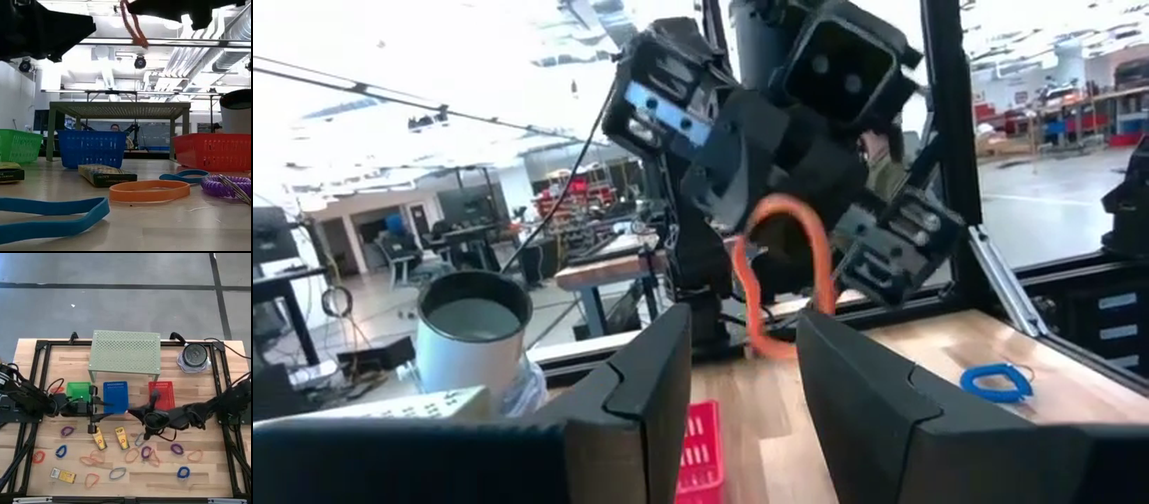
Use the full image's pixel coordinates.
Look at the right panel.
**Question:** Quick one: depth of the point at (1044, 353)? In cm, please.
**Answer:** approx. 45.8 cm

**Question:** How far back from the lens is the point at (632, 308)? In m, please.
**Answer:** approx. 2.152 m

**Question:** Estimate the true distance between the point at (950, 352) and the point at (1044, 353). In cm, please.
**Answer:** approx. 8.5 cm

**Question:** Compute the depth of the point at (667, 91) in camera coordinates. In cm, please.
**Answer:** approx. 22.9 cm

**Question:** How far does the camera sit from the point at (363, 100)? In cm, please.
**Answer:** approx. 369.3 cm

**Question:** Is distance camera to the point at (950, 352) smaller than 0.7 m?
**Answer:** yes

